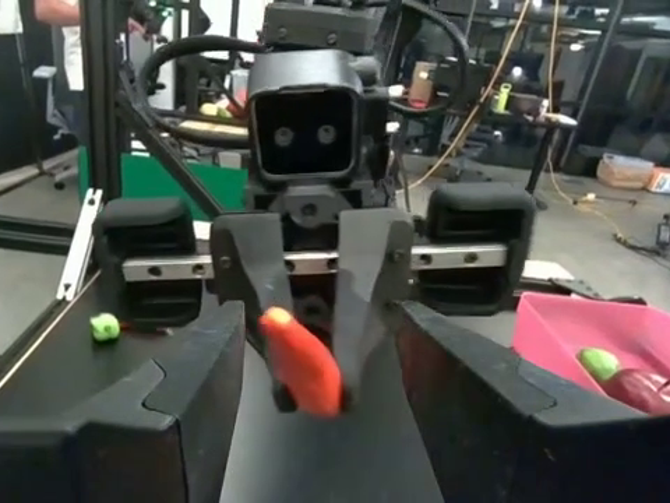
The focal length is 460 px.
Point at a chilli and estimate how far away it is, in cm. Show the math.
Position in the image: (300, 362)
Edges: (264, 312), (338, 413)
Size in pixels = √((338 - 264)² + (413 - 312)²) = 125 px
Physical size ≈ 3.6 cm
Distance = focal length · physical size / size in pixels = 460 · 3.6 / 125 = 13.2 cm
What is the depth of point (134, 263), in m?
0.201
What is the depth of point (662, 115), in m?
4.439
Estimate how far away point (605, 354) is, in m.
0.493
